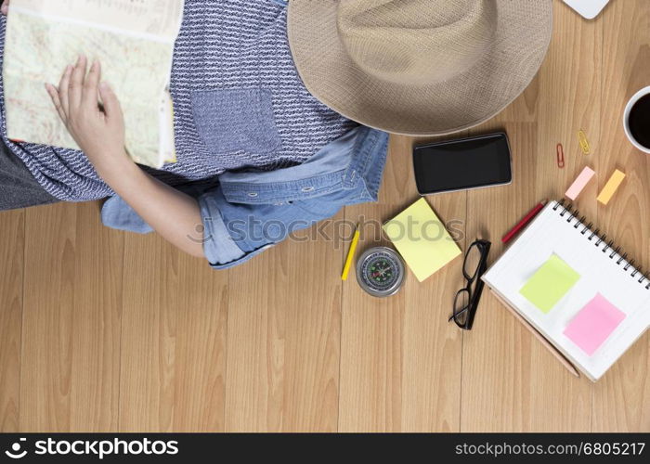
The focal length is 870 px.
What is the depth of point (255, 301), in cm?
135.4
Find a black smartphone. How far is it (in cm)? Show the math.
Pixel: (462, 164)
Endpoints: (415, 171), (510, 157)
Span in pixels = √((510 - 415)² + (171 - 157)²) = 96 px
Real span ≈ 14.0 cm
Distance from the camera = focal length × real span / span in pixels = 870 × 14.0 / 96 = 126.9 cm
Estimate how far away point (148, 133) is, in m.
1.028
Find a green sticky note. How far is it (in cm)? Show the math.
Pixel: (550, 283)
Endpoints: (530, 302), (568, 265)
Span in pixels = √((568 - 530)² + (302 - 265)²) = 53 px
Real span ≈ 7.6 cm
Distance from the camera = focal length × real span / span in pixels = 870 × 7.6 / 53 = 124.8 cm
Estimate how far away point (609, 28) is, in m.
1.244
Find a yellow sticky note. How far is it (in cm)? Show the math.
Pixel: (422, 239)
Endpoints: (403, 211), (440, 267)
Span in pixels = √((440 - 403)² + (267 - 211)²) = 67 px
Real span ≈ 10.1 cm
Distance from the camera = focal length × real span / span in pixels = 870 × 10.1 / 67 = 131.1 cm
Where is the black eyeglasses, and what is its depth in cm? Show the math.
Pixel: (472, 286)
Endpoints: (461, 328), (481, 240)
Span in pixels = √((481 - 461)² + (328 - 240)²) = 90 px
Real span ≈ 13.3 cm
Distance from the camera = focal length × real span / span in pixels = 870 × 13.3 / 90 = 128.6 cm
